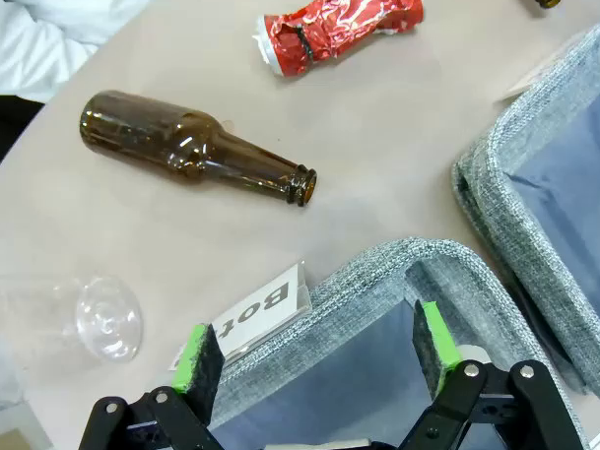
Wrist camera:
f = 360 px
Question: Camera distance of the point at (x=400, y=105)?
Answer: 25.1 cm.

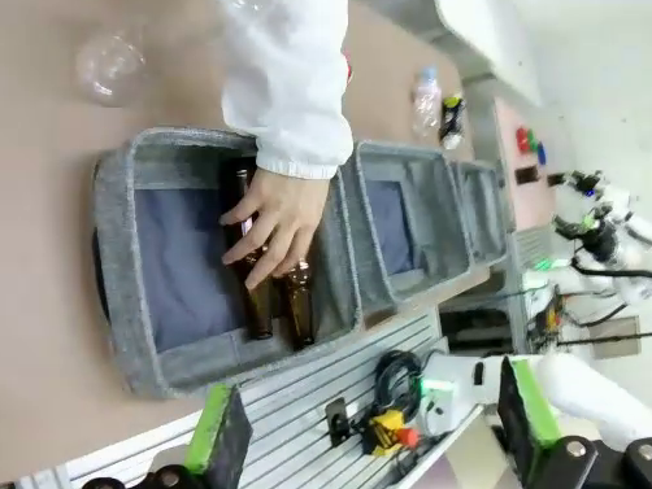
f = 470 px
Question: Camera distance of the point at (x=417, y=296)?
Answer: 63.6 cm.

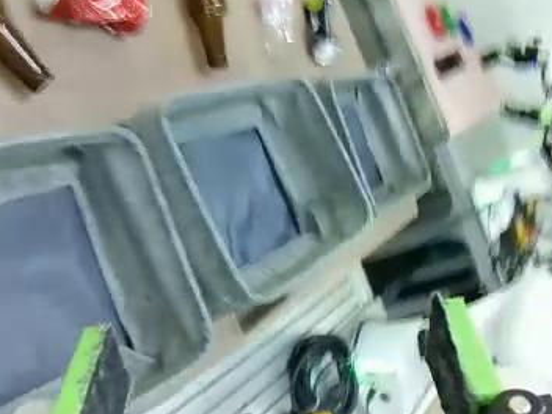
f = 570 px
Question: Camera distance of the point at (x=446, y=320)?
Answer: 13.3 cm.

